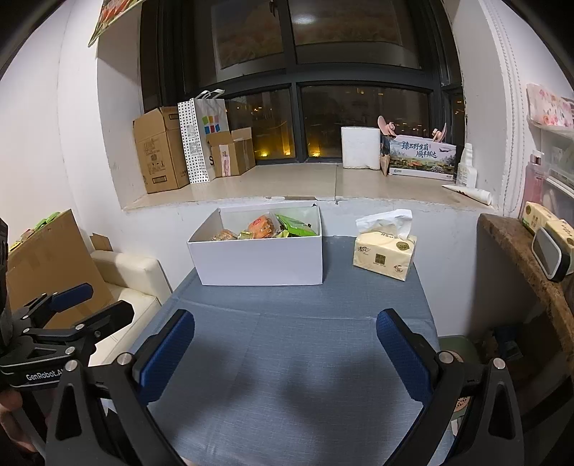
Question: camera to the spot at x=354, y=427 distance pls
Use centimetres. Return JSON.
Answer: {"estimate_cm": 21.0}

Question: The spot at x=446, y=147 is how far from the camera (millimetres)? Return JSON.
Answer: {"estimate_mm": 628}

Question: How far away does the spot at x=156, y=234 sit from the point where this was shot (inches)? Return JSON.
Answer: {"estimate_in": 32.2}

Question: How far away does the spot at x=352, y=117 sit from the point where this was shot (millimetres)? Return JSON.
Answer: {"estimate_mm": 896}

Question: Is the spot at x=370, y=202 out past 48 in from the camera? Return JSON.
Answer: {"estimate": false}

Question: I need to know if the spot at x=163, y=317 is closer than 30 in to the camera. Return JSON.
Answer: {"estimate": true}

